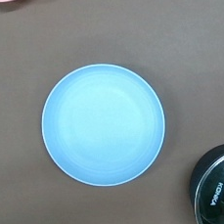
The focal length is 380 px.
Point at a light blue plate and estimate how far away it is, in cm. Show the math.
Pixel: (103, 126)
Edges: (41, 125), (165, 125)
Size in the image = 165 − 41 = 124 px
Actual size ≈ 20.0 cm
Distance = focal length × actual size / size in the image = 380 × 20.0 / 124 = 61.3 cm
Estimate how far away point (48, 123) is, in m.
0.614
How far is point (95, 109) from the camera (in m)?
0.625
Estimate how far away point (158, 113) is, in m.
0.613
